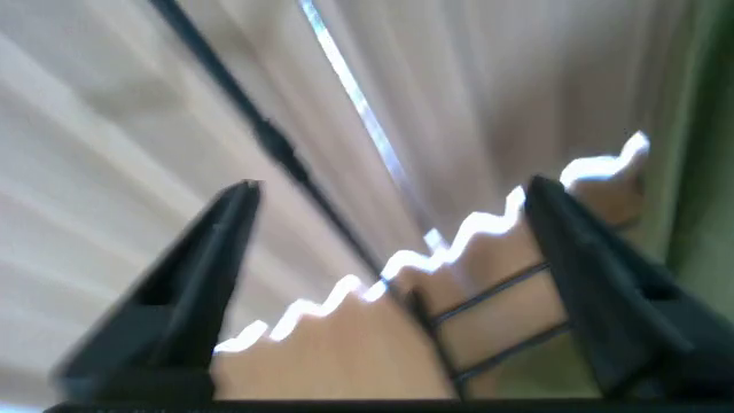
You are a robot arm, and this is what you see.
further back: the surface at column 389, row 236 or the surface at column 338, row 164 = surface at column 389, row 236
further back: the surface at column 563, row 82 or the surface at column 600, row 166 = surface at column 600, row 166
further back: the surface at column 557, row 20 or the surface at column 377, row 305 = surface at column 377, row 305
